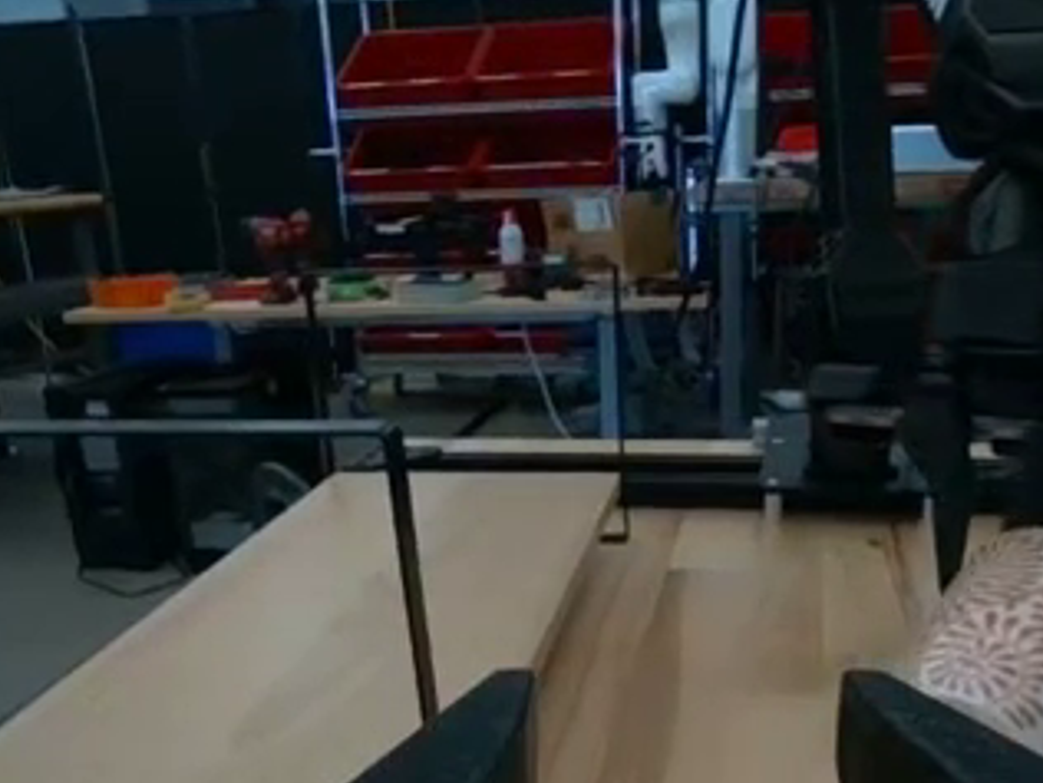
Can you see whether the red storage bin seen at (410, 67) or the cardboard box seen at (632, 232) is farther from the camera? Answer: the red storage bin
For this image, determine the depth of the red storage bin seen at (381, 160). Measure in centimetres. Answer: 376.6 centimetres
